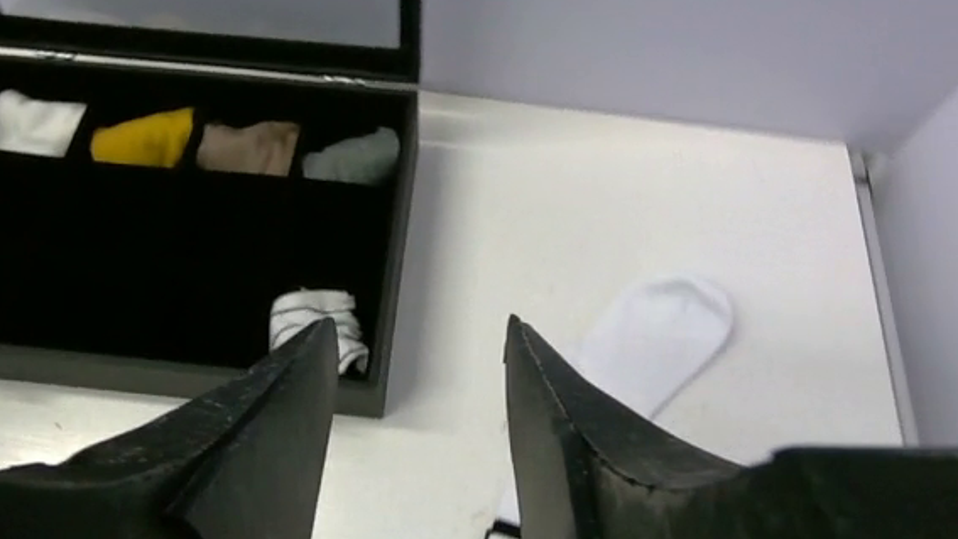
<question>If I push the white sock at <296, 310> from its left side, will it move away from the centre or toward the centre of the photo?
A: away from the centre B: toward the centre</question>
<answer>B</answer>
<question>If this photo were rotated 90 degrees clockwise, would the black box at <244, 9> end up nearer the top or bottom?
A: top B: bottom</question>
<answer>A</answer>
